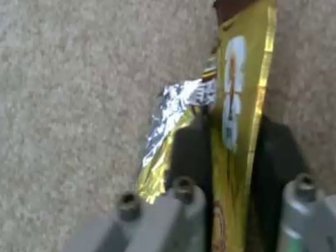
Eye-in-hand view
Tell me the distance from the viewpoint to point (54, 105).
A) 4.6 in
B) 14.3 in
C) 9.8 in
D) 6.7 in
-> D
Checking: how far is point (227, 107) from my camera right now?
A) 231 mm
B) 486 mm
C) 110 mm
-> C
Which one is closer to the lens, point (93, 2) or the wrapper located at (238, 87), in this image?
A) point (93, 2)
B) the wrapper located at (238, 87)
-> B
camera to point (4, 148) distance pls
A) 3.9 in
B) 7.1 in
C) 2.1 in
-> B
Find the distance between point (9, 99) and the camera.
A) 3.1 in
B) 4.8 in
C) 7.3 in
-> C
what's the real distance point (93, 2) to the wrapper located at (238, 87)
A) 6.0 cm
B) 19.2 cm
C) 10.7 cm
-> C
